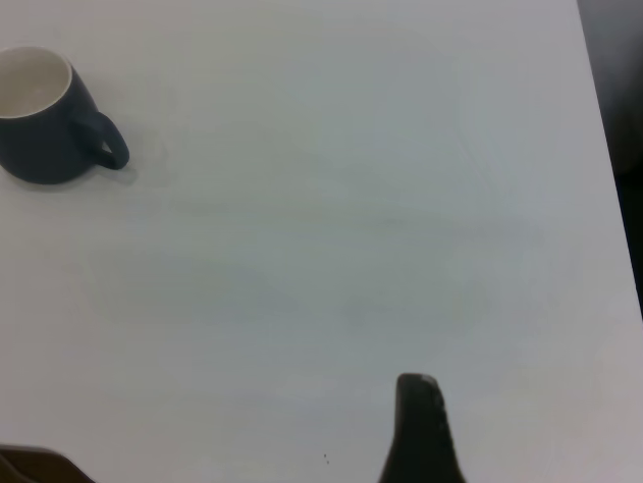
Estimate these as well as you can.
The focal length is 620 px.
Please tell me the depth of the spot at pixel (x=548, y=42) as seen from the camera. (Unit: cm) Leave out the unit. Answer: 65.7
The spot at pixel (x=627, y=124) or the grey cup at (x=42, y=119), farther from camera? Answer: spot at pixel (x=627, y=124)
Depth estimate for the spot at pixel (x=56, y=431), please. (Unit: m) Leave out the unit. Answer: 0.453
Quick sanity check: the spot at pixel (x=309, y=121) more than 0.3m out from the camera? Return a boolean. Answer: true
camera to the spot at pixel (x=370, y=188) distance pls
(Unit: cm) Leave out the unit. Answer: 56.4
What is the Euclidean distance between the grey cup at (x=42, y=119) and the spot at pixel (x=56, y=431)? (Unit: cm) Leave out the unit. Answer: 23.8
